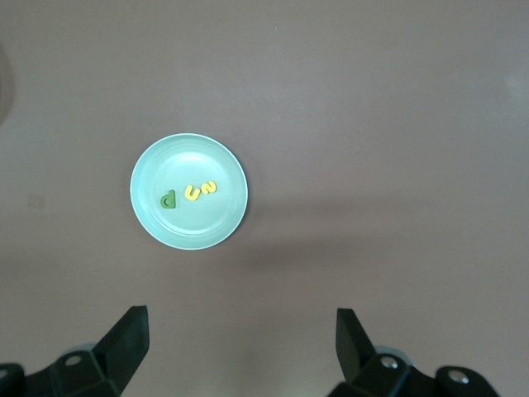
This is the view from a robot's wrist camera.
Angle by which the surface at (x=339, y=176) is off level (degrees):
0 deg
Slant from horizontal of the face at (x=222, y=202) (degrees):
2 deg
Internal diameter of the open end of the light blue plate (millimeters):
188 mm
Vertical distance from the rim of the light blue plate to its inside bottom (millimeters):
17 mm
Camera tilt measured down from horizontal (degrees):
81 deg
